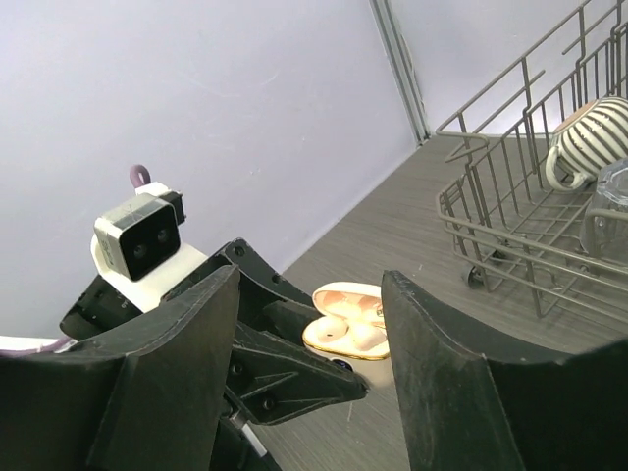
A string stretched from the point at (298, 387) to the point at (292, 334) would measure 4.0 centimeters.
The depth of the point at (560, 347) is 40.6 centimeters.
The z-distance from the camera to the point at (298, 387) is 21.4 centimeters.
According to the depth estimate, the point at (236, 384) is 22.6 centimeters from the camera.
